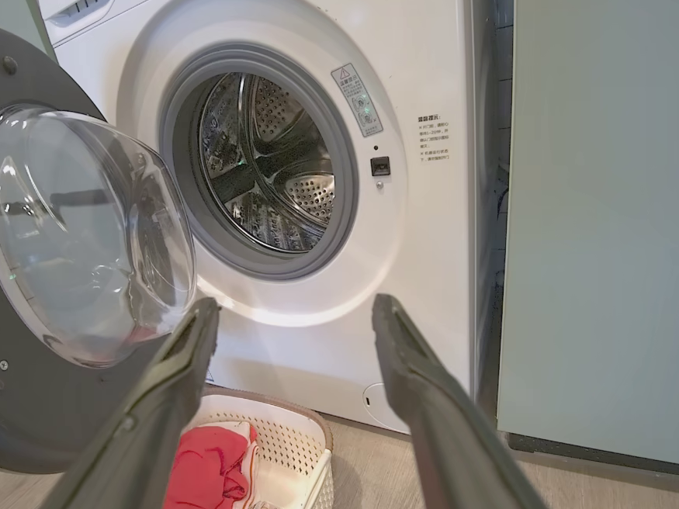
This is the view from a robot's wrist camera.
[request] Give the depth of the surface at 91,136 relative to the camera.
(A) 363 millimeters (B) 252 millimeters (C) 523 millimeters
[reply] A
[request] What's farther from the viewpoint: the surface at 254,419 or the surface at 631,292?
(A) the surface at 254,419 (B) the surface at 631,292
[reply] A
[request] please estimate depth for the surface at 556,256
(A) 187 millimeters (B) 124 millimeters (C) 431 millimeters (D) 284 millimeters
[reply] C
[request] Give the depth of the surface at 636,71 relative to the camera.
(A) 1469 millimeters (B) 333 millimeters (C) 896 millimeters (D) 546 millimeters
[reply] B
